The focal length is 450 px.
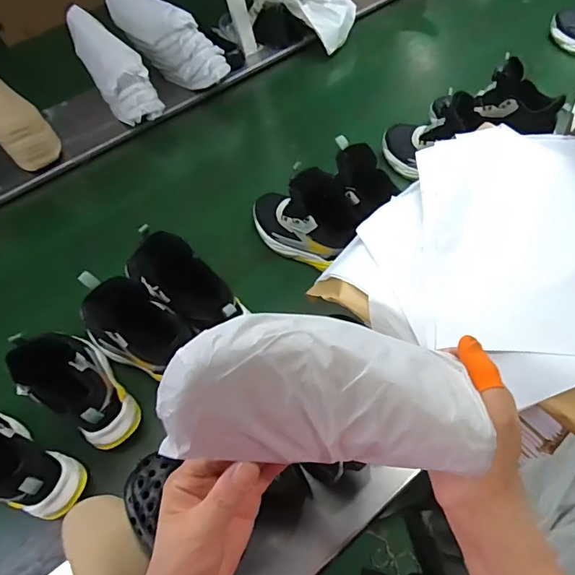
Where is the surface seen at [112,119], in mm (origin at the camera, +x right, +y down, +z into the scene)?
(-399, -388, 1176)

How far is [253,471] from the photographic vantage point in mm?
282

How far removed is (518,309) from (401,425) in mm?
313

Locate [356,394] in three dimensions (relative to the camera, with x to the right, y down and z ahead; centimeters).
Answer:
(3.9, 6.0, 24.3)

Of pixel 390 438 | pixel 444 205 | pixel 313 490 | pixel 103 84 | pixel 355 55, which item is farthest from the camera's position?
pixel 355 55

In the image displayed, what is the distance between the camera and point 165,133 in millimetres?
1152

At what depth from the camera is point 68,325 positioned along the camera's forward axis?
955 mm

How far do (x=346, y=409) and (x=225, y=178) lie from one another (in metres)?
1.01

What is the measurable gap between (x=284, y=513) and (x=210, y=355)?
18.25 inches

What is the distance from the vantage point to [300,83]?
1.30 meters

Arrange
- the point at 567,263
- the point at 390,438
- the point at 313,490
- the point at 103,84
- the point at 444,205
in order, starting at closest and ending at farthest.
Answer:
1. the point at 390,438
2. the point at 567,263
3. the point at 444,205
4. the point at 313,490
5. the point at 103,84

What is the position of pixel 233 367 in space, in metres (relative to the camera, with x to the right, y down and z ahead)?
(-0.025, 0.041, 0.230)

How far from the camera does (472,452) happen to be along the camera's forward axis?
241 mm

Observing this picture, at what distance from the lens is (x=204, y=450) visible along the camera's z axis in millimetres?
249

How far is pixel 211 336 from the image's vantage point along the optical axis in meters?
0.24

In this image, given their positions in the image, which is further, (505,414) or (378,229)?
(378,229)

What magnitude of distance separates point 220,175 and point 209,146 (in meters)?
0.07

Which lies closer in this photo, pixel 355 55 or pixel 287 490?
pixel 287 490

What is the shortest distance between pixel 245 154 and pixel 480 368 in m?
1.05

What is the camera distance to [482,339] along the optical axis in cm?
46.9

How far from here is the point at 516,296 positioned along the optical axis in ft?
1.58

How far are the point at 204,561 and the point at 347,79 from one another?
128.5 centimetres

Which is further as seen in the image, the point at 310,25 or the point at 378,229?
the point at 310,25
